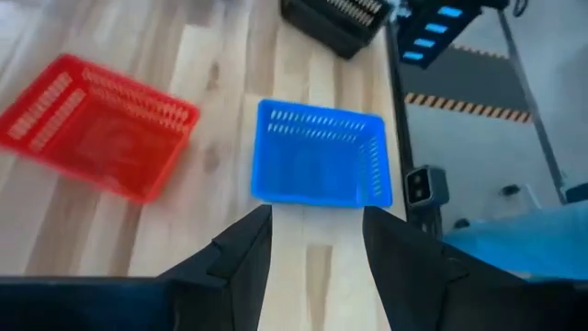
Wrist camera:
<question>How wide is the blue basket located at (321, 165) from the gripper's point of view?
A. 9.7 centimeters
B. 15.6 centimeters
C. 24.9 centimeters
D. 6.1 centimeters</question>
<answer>B</answer>
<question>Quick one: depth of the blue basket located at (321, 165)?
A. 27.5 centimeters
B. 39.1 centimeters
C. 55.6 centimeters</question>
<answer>B</answer>
